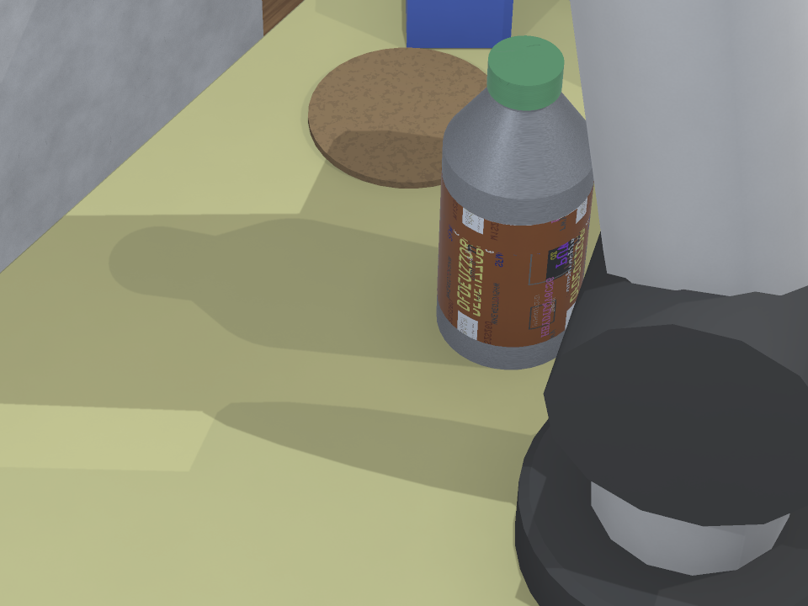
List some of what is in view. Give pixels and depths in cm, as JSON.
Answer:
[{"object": "coaster", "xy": [391, 114], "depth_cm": 104.7}]

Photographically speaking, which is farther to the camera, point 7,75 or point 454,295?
point 7,75

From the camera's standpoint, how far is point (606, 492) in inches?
32.63

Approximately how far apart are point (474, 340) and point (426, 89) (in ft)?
0.570

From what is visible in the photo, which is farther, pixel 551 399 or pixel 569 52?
pixel 569 52

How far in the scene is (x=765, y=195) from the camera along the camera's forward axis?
69.1 centimetres

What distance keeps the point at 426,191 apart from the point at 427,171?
0.010 m

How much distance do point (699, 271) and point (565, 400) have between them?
0.072 meters

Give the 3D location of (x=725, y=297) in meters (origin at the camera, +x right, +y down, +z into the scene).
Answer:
(0.106, -0.002, 0.716)

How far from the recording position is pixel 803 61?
2.188ft

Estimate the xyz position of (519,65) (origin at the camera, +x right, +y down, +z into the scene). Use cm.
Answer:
(4.5, -9.3, 85.2)

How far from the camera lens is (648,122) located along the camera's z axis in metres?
0.672

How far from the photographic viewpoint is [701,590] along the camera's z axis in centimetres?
82.3

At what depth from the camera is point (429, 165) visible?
40.28 inches

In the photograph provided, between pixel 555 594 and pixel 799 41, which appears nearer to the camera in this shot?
pixel 799 41

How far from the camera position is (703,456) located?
750 mm

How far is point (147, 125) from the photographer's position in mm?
1651

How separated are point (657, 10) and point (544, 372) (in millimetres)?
325
